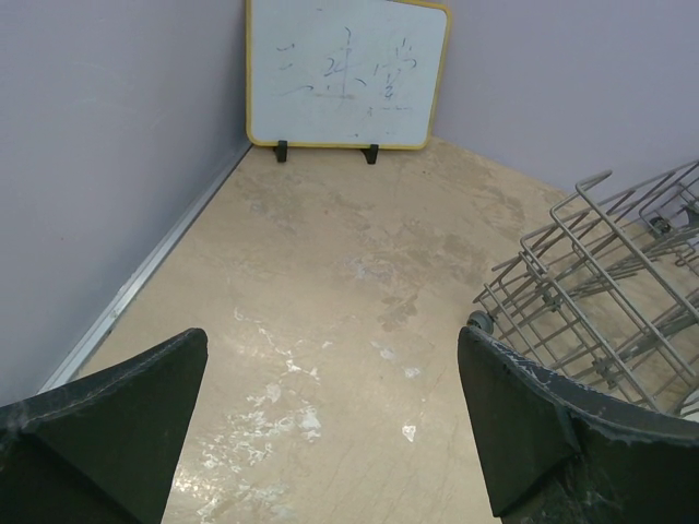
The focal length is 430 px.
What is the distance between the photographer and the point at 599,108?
25.95 inches

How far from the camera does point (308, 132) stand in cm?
63.5

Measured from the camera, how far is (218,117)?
1.924 ft

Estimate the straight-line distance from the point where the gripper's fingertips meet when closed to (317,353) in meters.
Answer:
0.351

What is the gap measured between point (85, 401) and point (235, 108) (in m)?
0.612

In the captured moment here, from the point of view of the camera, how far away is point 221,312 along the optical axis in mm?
488

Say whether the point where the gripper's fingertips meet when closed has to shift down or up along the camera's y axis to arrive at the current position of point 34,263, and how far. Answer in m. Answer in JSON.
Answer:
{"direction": "up", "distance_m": 0.027}

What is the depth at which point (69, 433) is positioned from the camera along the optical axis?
0.077 meters

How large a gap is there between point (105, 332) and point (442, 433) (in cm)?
38.7

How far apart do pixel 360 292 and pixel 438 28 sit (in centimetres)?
41.2

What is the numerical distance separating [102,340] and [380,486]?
331 mm

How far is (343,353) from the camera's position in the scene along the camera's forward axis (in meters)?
0.497

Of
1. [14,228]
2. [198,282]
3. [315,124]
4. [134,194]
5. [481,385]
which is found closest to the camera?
[481,385]

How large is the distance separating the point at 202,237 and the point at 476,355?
475 mm

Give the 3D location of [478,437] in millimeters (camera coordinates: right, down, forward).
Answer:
(36, 50, 124)

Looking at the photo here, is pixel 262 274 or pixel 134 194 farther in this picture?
pixel 262 274

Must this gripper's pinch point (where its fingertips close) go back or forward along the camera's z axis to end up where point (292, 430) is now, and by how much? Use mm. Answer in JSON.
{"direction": "forward", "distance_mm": 288}

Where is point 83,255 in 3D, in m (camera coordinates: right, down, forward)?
(-0.273, -0.010, 0.422)

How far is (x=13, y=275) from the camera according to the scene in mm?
347

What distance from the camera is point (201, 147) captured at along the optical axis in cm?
56.9

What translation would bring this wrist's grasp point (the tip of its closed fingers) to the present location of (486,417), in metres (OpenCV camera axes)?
(0.044, 0.017, -0.032)

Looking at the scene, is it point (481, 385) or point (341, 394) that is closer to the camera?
point (481, 385)

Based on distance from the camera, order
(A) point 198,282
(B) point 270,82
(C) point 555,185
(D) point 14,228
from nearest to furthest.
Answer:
(D) point 14,228 → (A) point 198,282 → (B) point 270,82 → (C) point 555,185

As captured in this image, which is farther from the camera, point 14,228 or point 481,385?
point 14,228

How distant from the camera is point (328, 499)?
409 mm

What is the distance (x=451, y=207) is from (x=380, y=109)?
19.0 cm

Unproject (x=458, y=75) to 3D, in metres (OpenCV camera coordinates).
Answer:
(0.169, -0.310, 0.690)
